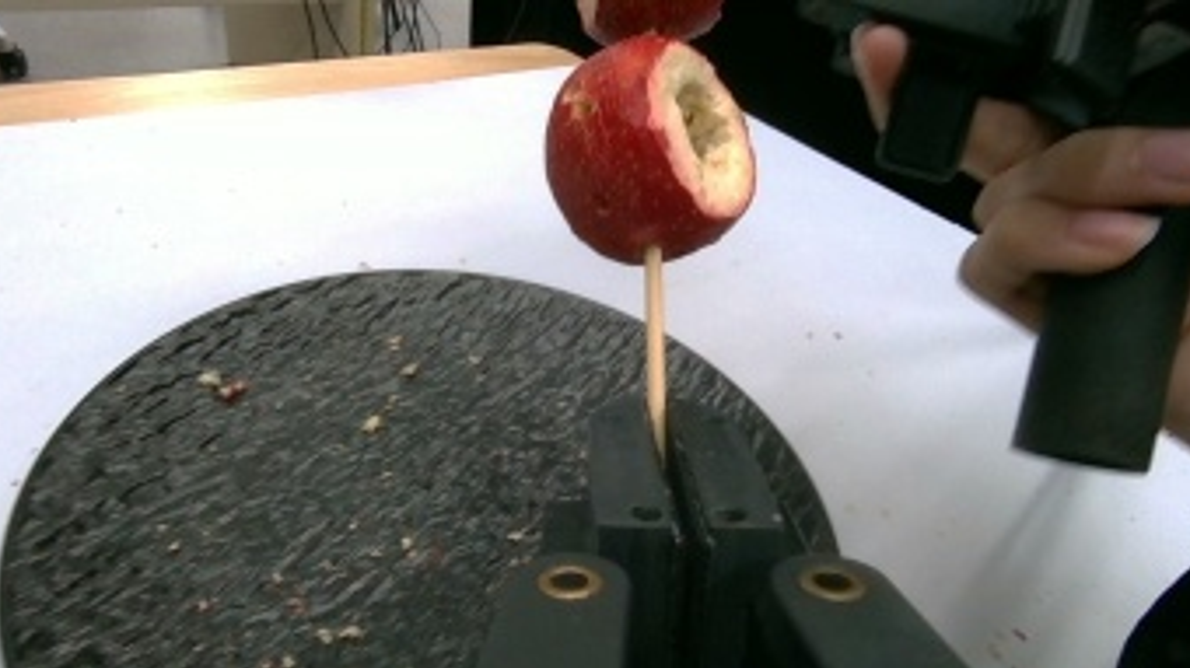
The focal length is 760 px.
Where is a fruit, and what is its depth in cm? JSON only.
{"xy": [645, 148], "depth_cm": 9.1}
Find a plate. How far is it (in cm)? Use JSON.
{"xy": [183, 526], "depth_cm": 18.7}
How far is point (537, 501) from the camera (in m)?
0.222
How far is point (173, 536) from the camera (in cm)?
18.4
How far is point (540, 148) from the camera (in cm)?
43.4
